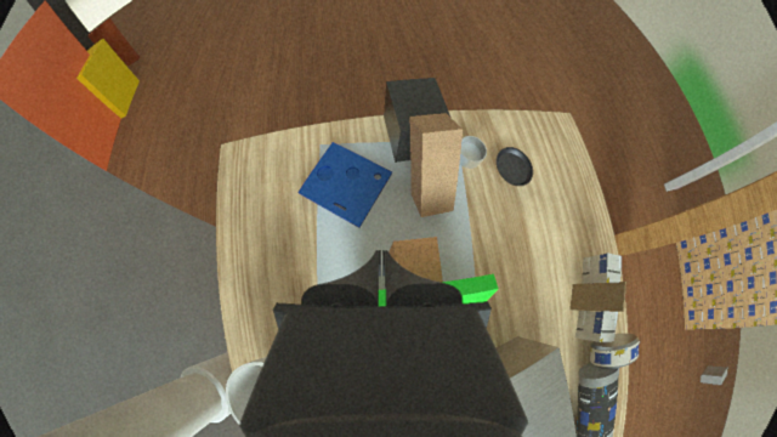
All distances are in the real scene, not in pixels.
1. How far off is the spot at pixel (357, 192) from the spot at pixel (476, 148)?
0.19 m
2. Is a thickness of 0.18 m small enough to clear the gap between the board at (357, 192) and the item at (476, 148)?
Nope
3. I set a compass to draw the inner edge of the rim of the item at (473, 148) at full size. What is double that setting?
0.04 m
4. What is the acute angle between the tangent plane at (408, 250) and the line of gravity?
90°
